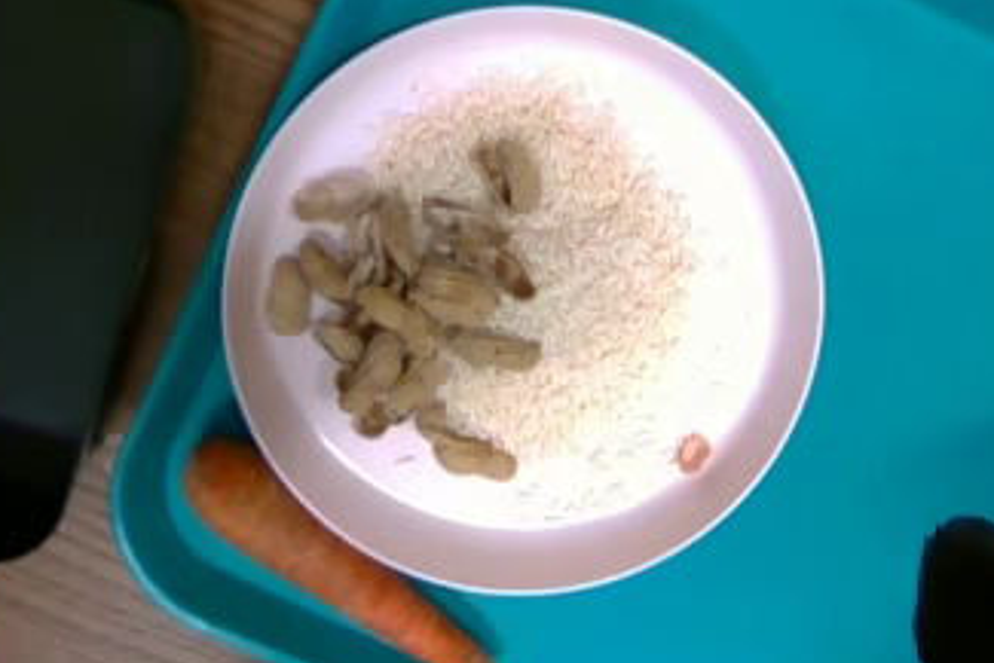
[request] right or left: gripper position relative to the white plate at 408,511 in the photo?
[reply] right
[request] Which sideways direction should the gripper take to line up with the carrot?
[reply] left
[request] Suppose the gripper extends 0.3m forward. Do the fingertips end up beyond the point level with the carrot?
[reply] yes
